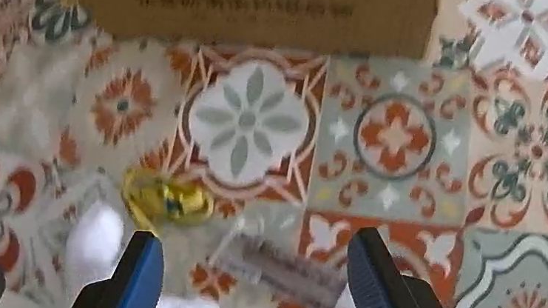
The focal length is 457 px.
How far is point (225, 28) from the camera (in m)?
0.29
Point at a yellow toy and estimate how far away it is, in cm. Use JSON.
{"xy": [168, 197], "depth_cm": 25.1}
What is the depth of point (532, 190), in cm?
22.7
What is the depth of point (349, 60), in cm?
28.5
